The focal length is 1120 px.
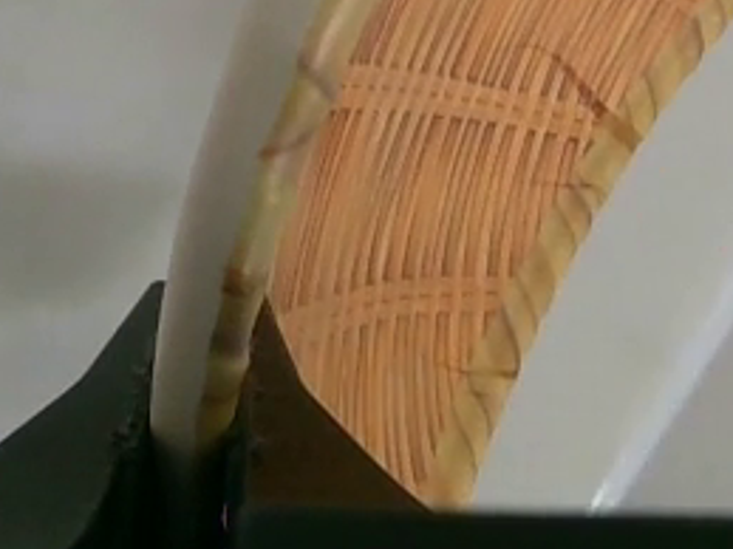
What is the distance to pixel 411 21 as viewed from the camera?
15.1cm

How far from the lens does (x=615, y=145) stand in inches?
8.75

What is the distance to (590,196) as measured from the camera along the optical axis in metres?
0.224

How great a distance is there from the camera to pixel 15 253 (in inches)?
9.94

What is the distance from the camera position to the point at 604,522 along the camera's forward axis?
0.117 ft

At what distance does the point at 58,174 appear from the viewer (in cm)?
23.6

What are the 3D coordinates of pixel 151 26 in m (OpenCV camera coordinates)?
(-0.042, -0.049, 0.213)

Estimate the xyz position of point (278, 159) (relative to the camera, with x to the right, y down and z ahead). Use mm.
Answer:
(-7, -9, 90)

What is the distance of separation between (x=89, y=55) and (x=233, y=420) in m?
0.137

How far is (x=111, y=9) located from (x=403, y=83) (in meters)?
0.078

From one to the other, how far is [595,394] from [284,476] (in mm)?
228

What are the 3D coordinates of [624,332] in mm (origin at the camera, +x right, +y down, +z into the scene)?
(66, 14, 298)

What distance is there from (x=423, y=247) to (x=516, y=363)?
0.163 feet

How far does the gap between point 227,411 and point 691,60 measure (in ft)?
0.524

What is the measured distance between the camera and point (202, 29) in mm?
215

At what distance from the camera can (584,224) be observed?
22.7 centimetres

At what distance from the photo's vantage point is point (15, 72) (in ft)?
0.700
